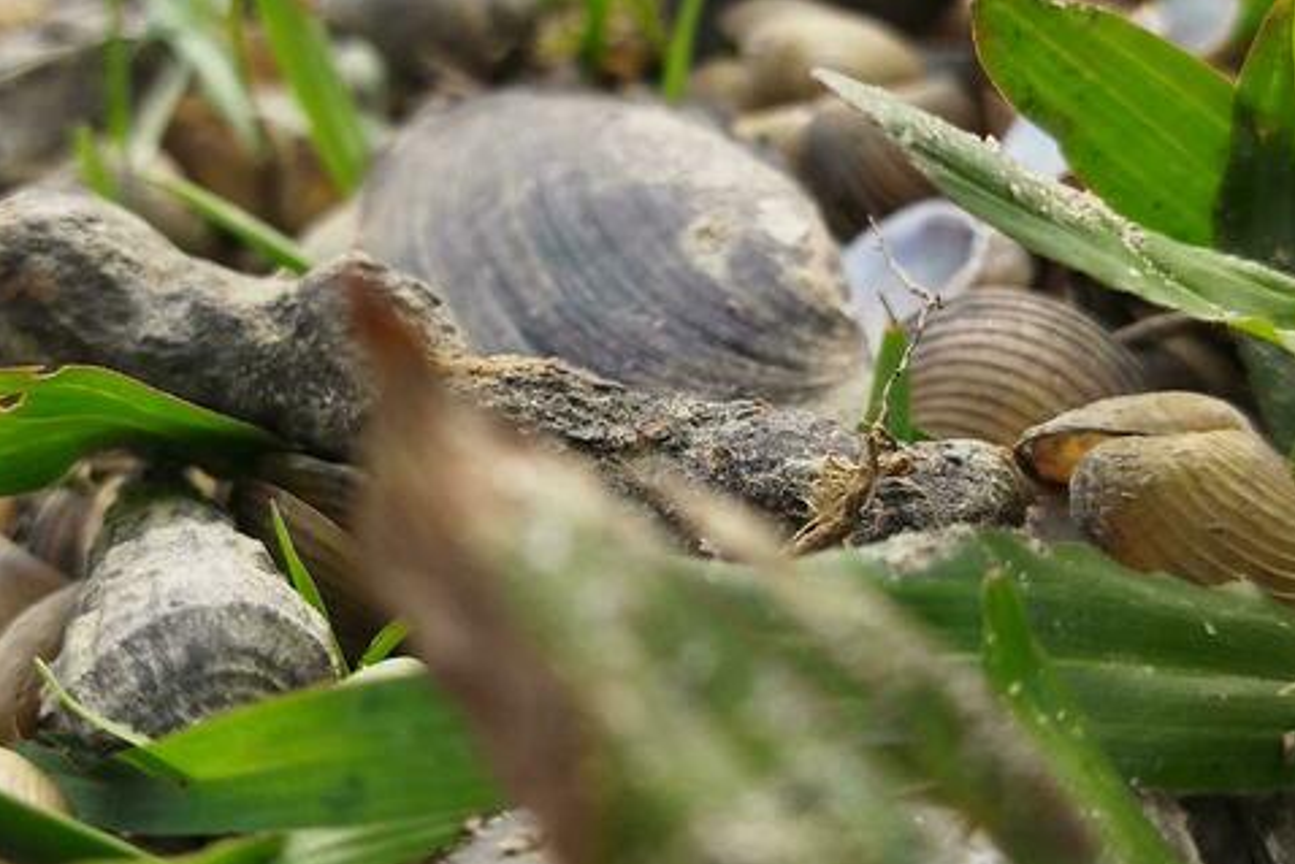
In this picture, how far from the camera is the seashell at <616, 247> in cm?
30.4
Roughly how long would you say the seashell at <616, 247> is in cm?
4.3
